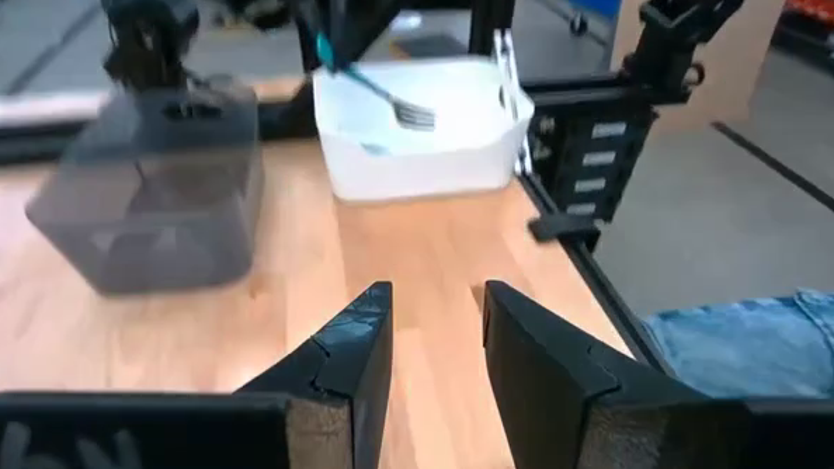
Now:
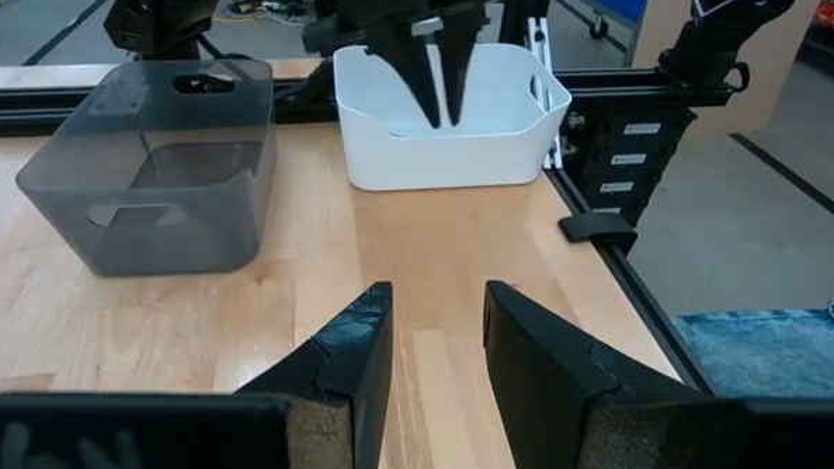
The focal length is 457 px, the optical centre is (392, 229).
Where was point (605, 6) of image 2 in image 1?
[582, 4]
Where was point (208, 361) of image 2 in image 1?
[208, 371]
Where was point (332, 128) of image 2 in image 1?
[314, 146]
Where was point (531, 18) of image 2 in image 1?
[497, 30]
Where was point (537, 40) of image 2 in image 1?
[502, 51]
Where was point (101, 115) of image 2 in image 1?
[97, 146]
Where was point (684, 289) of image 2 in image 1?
[671, 278]
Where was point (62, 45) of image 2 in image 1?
[49, 69]
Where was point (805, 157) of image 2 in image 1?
[782, 143]
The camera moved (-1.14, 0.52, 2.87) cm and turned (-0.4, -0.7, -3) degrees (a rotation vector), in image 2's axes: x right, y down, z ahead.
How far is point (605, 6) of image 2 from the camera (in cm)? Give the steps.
In image 1: (582, 4)
Lens distortion: small
Without the rotation = (582, 4) rotated by (0.4, 0.7, 3) degrees = (601, 9)
Parallax in x = 601 - 605 = -4 px, too small to triangulate
Estimated depth ≈ 219.5 cm
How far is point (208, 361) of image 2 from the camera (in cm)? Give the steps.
In image 1: (208, 371)
Lens distortion: small
Without the rotation = (208, 371) rotated by (0.4, 0.7, 3) degrees = (208, 357)
Parallax in y = 357 - 361 = -4 px, too small to triangulate
Estimated depth ≈ 27.9 cm
